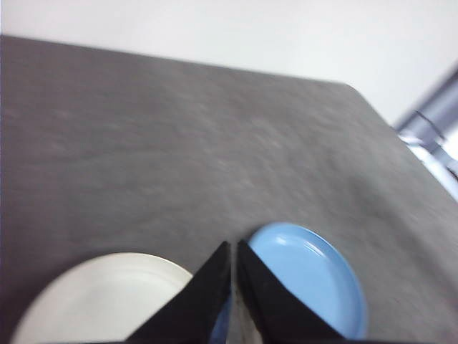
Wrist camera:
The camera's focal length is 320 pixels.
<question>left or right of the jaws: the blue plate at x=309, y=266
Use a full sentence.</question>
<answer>Compared with the jaws, the blue plate at x=309, y=266 is off to the right.</answer>
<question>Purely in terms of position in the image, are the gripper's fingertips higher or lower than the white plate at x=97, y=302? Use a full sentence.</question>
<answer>In the image, the gripper's fingertips appear higher than the white plate at x=97, y=302.</answer>
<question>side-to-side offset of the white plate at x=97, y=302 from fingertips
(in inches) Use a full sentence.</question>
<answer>The lateral move that lines the hand up with the white plate at x=97, y=302 is 5.9 in to the left.</answer>
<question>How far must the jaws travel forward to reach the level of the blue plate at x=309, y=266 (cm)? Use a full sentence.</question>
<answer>Along the tool axis, the blue plate at x=309, y=266 sits beyond the tool tip by 32.6 cm.</answer>
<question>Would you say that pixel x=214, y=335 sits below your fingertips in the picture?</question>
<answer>Yes.</answer>
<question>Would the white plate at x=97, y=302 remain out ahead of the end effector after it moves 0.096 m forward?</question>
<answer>yes</answer>
